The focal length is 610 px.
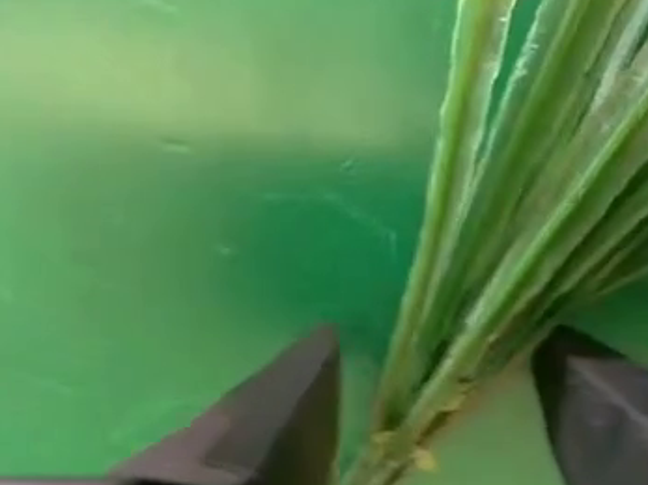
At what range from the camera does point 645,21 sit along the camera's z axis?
0.079m

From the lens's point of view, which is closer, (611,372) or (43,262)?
(611,372)

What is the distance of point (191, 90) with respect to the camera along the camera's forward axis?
11.1cm

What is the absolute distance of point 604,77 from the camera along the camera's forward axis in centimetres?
8.2

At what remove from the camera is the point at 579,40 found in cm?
8.1

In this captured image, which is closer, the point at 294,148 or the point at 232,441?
the point at 232,441

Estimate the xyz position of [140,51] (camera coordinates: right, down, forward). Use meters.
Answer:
(-0.032, -0.034, 0.112)

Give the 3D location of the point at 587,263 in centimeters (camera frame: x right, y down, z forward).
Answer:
(3.9, 0.3, 8.7)

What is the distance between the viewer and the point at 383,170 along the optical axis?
0.103 meters

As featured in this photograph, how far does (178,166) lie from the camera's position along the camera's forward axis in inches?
4.46

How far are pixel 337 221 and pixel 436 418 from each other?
1.55 inches

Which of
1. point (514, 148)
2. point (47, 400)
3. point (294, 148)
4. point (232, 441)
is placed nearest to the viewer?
point (232, 441)

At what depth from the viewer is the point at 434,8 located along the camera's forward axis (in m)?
0.095

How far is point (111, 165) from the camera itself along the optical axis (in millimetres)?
117

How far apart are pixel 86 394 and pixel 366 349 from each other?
0.065m

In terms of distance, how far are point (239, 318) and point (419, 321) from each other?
0.124 feet

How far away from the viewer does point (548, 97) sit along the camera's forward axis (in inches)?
3.29

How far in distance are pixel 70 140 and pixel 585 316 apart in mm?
97

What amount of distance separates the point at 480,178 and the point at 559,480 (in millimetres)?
59

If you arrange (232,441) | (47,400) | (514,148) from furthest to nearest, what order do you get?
(47,400)
(514,148)
(232,441)

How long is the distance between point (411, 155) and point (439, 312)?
2.7cm

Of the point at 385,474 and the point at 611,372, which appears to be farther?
the point at 385,474

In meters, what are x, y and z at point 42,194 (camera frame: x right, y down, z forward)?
(-0.053, -0.009, 0.122)
